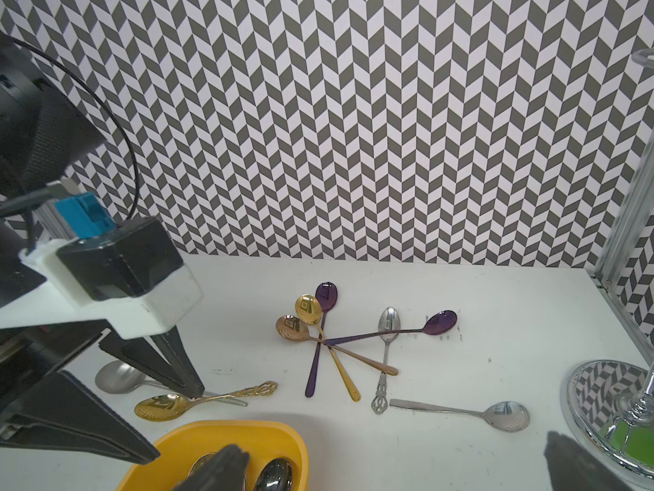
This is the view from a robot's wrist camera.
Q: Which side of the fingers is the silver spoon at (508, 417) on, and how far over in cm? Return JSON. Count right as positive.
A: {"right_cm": 16.2}
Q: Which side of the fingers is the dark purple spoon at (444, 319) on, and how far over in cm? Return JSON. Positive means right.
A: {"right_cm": 11.1}
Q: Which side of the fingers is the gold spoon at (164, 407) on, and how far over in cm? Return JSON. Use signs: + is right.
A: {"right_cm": -26.8}
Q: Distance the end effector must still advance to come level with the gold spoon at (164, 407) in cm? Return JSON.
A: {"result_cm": 21.3}
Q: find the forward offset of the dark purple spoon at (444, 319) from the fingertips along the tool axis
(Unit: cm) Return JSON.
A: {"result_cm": 35.3}
